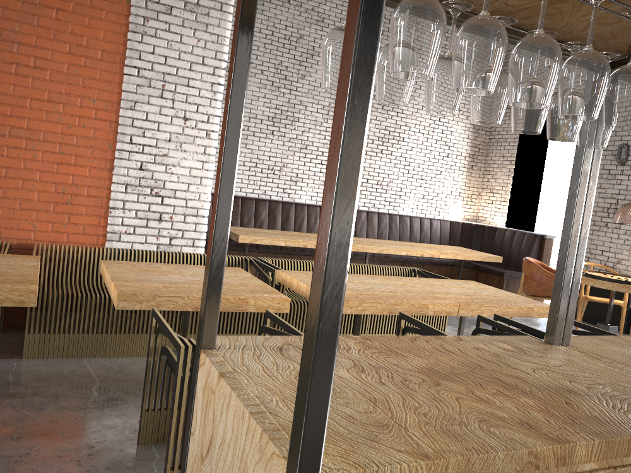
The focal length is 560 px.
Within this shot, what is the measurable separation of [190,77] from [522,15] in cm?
375

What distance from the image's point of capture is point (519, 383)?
4.57 ft

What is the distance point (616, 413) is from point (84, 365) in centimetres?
355

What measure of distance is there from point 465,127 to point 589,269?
3630 mm

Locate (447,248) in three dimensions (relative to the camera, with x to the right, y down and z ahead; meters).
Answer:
(2.02, 0.19, 8.54)

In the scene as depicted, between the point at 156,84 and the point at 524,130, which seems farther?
the point at 156,84

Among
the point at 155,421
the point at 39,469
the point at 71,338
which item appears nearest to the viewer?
the point at 39,469

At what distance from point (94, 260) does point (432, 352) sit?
3607 mm

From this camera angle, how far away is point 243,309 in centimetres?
327

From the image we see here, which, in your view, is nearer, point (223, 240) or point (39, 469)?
point (223, 240)

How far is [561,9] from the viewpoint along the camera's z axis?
138 cm

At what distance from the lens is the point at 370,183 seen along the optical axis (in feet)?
32.1

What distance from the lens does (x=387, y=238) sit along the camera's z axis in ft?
31.0

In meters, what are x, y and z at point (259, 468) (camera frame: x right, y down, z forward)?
(-0.09, 0.39, 0.95)

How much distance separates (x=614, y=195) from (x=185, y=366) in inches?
292

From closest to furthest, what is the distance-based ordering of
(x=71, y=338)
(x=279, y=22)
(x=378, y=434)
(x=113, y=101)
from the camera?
1. (x=378, y=434)
2. (x=71, y=338)
3. (x=113, y=101)
4. (x=279, y=22)

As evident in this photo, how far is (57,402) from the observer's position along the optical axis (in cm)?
330

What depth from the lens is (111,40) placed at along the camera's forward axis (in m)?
4.47

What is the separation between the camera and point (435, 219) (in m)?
9.96

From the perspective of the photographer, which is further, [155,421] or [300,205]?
[300,205]

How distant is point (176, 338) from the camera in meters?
2.44

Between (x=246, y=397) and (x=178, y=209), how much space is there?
3971 millimetres

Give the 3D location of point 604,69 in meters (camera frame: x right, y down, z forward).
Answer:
(0.60, -0.35, 1.16)
